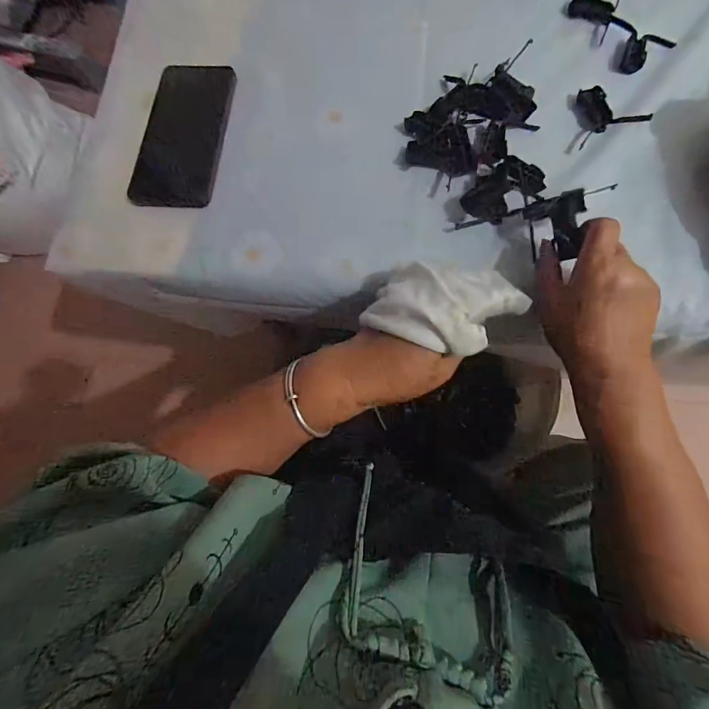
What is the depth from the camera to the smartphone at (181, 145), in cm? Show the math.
Edge pixels: (198, 66), (166, 207)
Physical size across the view: about 14.6 cm
Apparent size = sqrt((198 - 166)^2 + (207 - 66)^2) = 145 px
Focal length: about 390 px
Depth = focal length * physical size / apparent size = 390 * 14.6 / 145 = 39.3 cm
